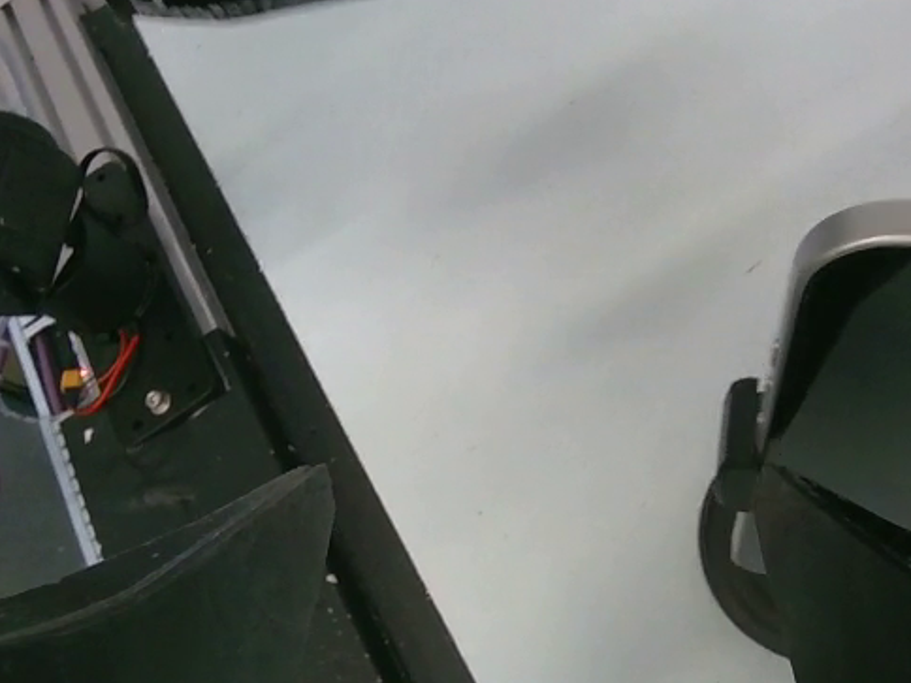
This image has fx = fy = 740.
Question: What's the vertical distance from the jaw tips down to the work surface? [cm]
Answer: 22.6 cm

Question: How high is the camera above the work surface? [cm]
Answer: 37.1 cm

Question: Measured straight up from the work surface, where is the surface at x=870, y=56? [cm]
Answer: 0.0 cm

